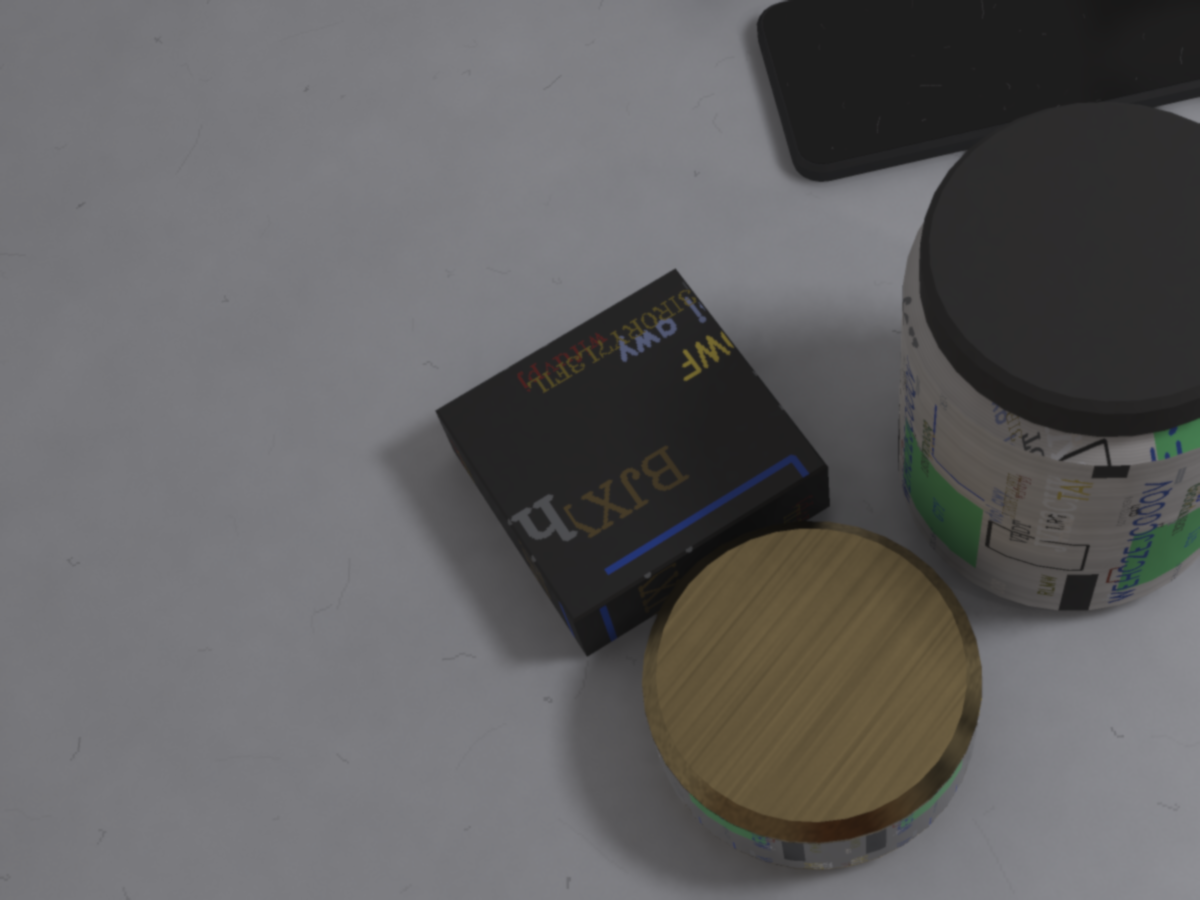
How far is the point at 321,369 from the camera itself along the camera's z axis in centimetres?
55.1

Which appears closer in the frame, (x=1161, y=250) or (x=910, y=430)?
(x=1161, y=250)

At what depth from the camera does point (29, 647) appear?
52.2 cm

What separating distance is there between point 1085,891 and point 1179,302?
0.505 feet

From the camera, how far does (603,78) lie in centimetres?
58.7

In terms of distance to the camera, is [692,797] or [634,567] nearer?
[692,797]

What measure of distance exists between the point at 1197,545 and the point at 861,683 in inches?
3.84

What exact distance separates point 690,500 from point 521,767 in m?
0.085

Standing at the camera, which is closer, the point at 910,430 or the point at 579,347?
the point at 910,430

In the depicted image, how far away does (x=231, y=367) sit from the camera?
21.89 inches

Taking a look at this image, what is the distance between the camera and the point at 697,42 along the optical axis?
58.8cm

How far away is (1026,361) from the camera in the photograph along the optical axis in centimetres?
39.4

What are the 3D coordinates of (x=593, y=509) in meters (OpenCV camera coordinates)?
(-0.002, 0.016, 0.488)

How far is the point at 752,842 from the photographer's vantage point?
0.449 m

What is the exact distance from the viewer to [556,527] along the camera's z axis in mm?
487

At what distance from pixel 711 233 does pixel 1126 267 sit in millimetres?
176

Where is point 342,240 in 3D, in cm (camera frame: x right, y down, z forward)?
(-8.1, -6.6, 57.2)
